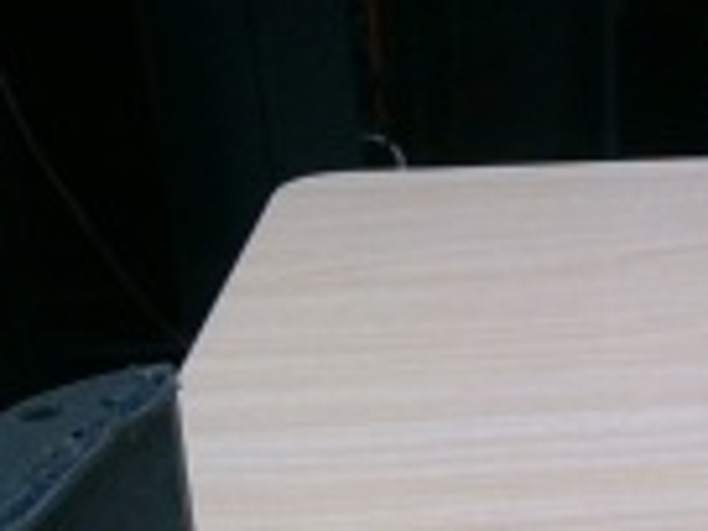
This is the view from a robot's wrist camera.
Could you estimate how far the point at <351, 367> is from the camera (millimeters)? The camera is 337 mm from the point at <351, 367>.
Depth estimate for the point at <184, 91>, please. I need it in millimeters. Somewhere near 1289 mm.
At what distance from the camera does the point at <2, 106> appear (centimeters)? 151.4 cm, roughly.
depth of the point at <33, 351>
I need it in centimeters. The camera is 157.7 cm from the point at <33, 351>.
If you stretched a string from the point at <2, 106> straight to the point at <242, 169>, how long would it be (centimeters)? Somewhere around 36.4 cm.
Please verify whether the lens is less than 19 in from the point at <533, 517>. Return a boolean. true
